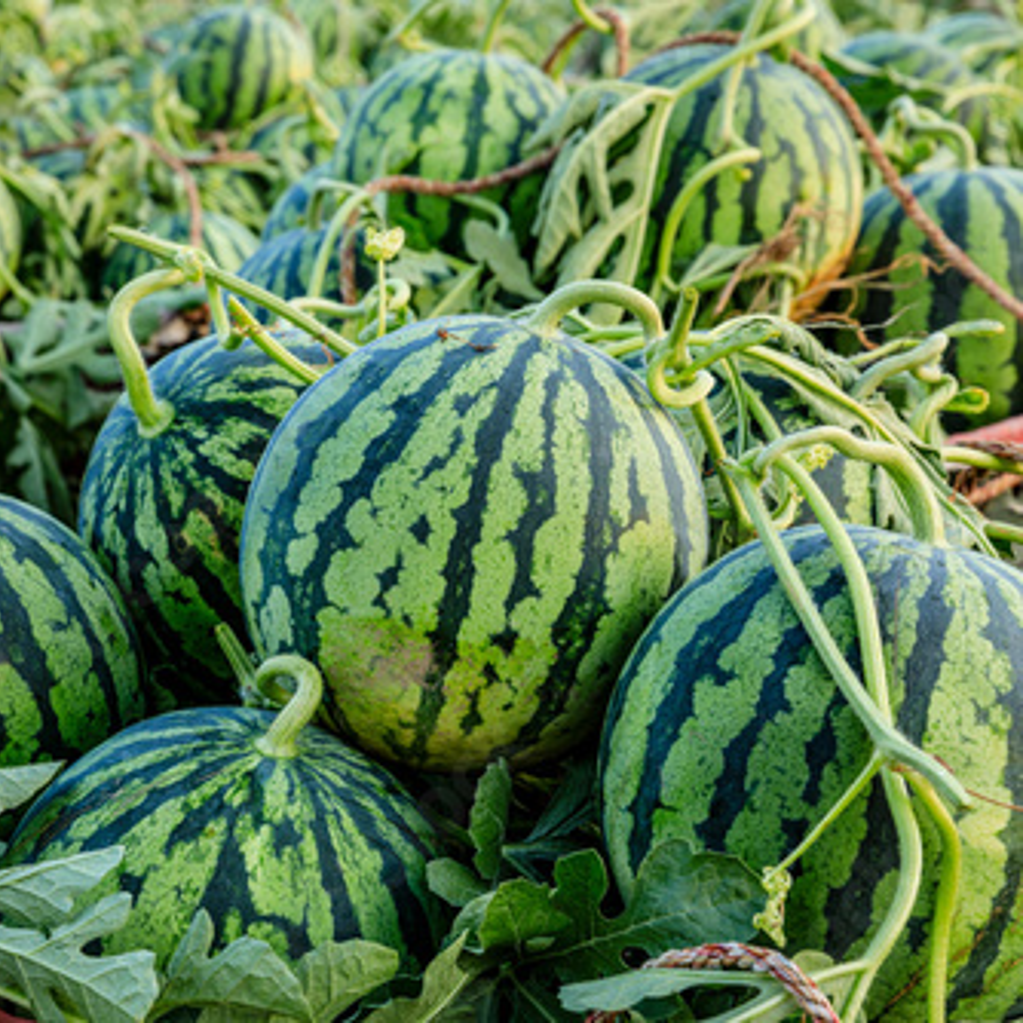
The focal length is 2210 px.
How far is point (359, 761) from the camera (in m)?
1.110
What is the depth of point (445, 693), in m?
1.074
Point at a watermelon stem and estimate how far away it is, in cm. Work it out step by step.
Position in the image: (133, 350)
Endpoints: (139, 277), (142, 436)
Apparent span = √((142 - 139)² + (436 - 277)²) = 159 px
Actual span ≈ 9.2 cm
Distance from the camera = focal length · actual span / apparent span = 2210 · 9.2 / 159 = 127.9 cm
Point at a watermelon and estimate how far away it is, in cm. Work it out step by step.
Position in the image: (470, 540)
Endpoints: (329, 705), (623, 369)
Apparent span = √((623 - 329)² + (705 - 369)²) = 446 px
Actual span ≈ 21.6 cm
Distance from the camera = focal length · actual span / apparent span = 2210 · 21.6 / 446 = 107.0 cm
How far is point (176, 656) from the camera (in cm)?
128.5
